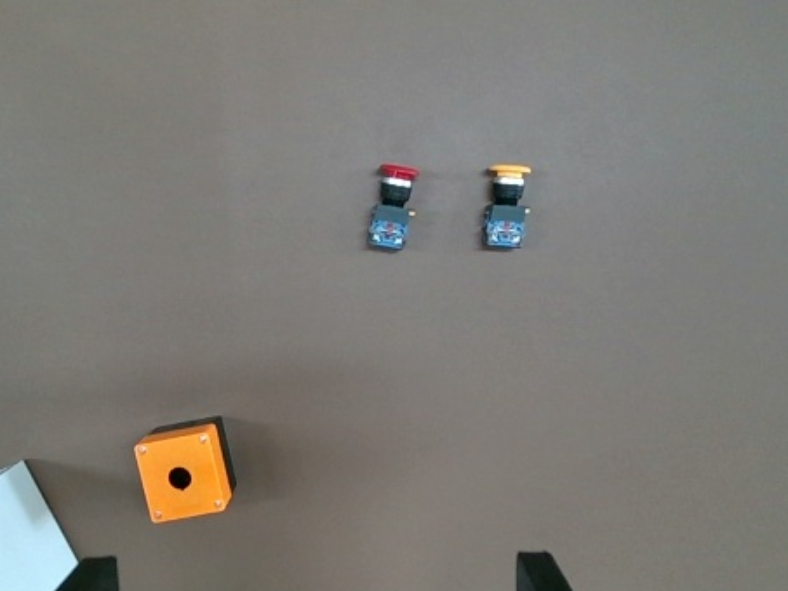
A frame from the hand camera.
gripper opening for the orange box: 8 cm.
